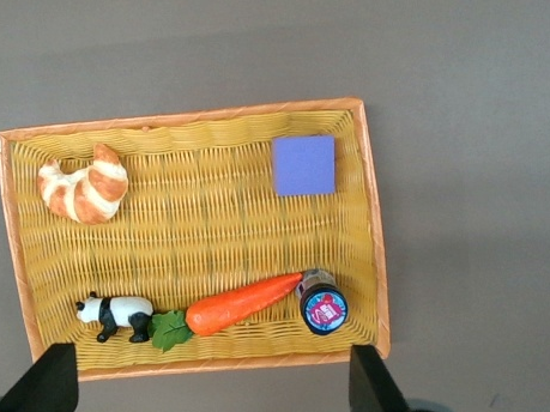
### tcp to the basket seen at 203,226 along the approach axis, how far
(Unit: inches) Format: JSON
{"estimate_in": 15.3}

### What's the lateral misalignment of the basket seen at 203,226 relative to the jaws in inches? Format: JSON Positive means right.
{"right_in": -1.5}

